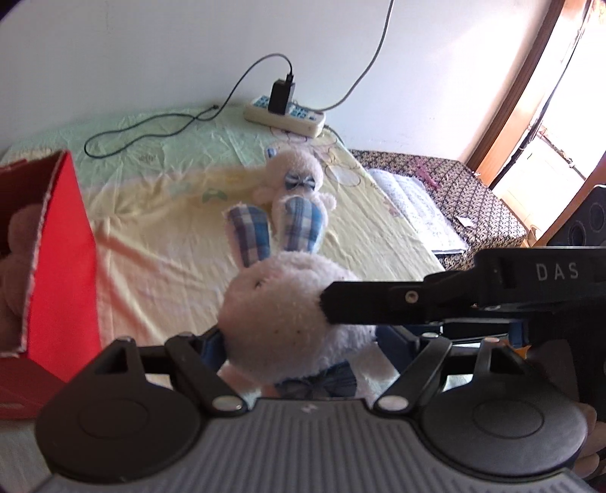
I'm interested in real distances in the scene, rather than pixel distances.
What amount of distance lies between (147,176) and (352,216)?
312 mm

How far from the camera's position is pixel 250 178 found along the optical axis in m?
0.405

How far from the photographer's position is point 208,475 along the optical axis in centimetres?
3.6

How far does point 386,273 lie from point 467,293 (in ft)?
0.897

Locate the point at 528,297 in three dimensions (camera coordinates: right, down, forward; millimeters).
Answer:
(69, 15, 71)

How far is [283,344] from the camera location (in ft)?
0.373

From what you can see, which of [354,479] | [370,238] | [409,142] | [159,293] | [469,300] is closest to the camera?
[354,479]

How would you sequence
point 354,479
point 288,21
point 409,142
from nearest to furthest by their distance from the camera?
point 354,479
point 288,21
point 409,142

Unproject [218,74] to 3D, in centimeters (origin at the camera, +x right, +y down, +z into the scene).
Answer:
(-20.2, -38.0, 49.5)

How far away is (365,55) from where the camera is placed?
1.944ft

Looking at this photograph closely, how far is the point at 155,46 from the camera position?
0.376 metres

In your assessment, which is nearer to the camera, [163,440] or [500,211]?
[163,440]

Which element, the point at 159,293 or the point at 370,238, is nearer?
the point at 159,293

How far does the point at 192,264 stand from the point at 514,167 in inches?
65.30

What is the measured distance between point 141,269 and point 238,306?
0.202 meters

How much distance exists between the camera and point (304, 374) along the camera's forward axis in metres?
0.117

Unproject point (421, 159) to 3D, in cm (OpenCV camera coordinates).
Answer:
(40.6, -34.7, 96.8)

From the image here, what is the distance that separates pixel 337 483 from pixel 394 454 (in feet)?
0.043

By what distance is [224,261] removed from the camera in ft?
0.979

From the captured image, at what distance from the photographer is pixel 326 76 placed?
607mm

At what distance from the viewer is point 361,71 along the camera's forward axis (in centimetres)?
62.7

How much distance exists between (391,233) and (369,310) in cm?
31.9

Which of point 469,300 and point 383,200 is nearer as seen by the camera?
point 469,300
